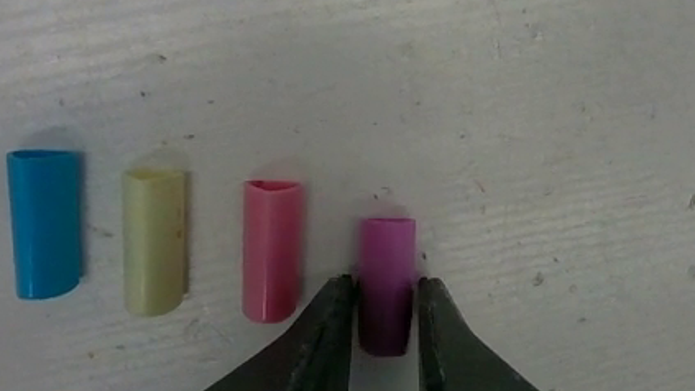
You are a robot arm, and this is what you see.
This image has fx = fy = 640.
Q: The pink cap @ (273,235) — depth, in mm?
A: Maybe 139 millimetres.
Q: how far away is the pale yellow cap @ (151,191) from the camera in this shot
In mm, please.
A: Its depth is about 134 millimetres.
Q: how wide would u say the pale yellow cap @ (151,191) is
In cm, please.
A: That'd be about 1.2 centimetres.
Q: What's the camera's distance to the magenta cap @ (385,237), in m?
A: The camera is 0.144 metres from the magenta cap @ (385,237).
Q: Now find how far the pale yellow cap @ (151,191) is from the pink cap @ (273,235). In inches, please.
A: Straight line: 1.1 inches.
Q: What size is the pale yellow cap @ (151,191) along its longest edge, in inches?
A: close to 1.2 inches
